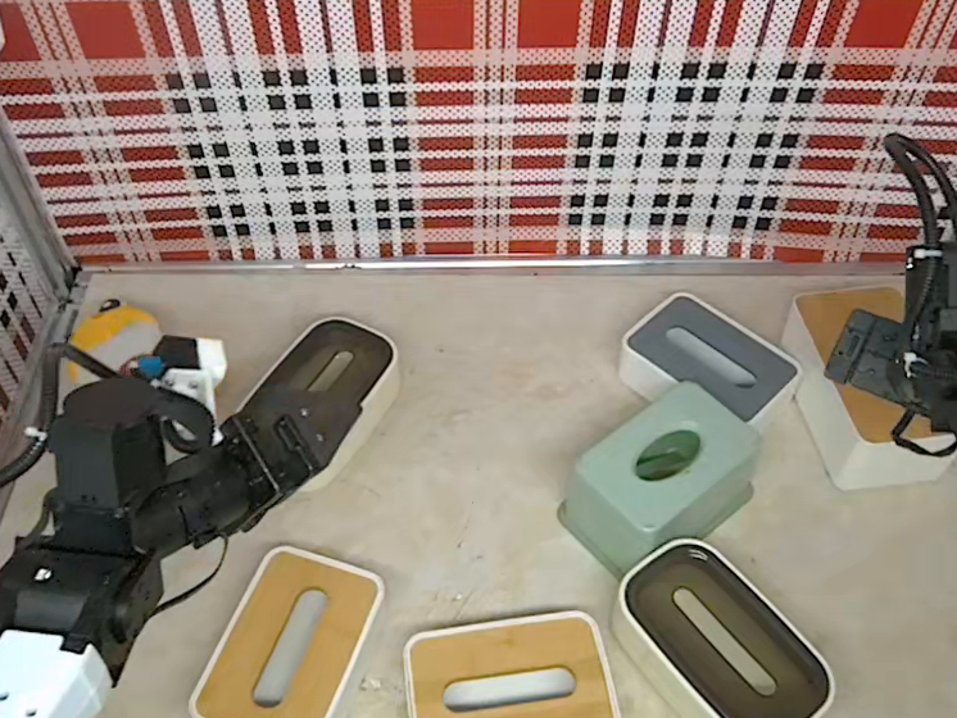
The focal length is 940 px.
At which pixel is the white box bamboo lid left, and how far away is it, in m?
(279, 676), 0.886 m
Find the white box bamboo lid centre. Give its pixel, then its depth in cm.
(536, 685), 87.3 cm
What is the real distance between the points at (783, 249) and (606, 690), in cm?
69.0
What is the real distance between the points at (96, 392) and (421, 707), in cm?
41.0
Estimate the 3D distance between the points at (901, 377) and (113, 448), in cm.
57.9
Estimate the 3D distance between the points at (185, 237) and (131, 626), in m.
0.794
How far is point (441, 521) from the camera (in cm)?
100.5
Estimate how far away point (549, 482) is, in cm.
102.3
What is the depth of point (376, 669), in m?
0.895
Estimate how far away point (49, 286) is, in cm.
125.0
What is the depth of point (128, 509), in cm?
56.4
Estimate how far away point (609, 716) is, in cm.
80.8
